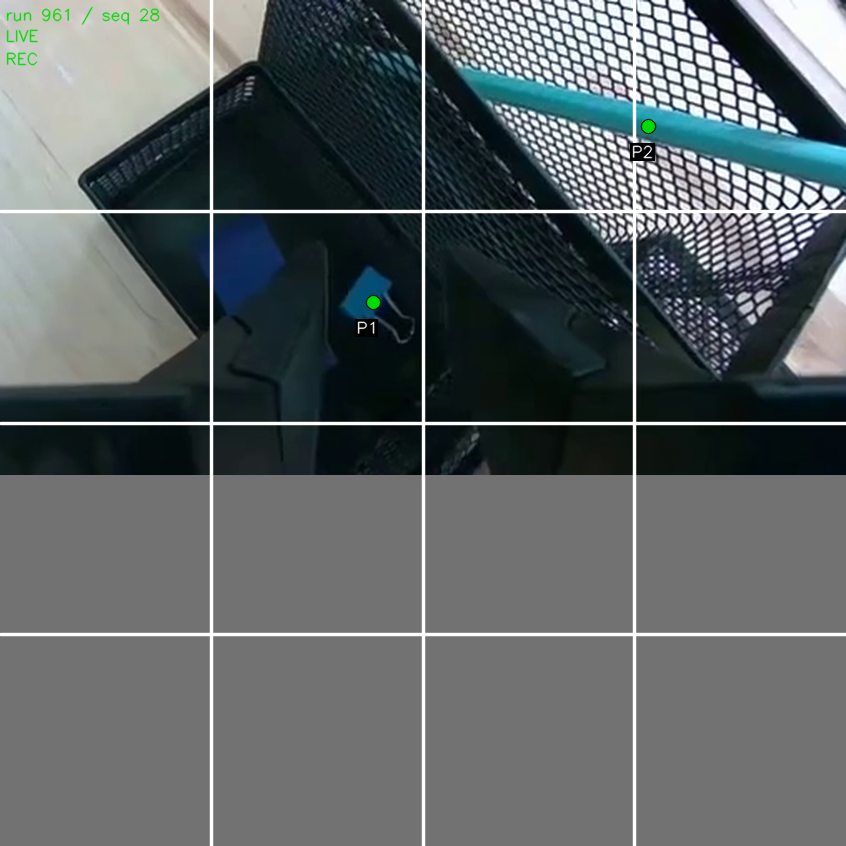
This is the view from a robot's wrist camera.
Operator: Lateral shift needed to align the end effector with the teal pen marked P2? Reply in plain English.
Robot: Just about 50 mm to the right.
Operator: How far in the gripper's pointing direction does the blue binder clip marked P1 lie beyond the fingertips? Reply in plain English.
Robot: 44 mm in the pointing direction.
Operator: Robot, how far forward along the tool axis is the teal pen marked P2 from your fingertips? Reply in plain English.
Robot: The teal pen marked P2 is 10 mm ahead.
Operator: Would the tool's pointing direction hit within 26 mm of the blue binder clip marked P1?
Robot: No
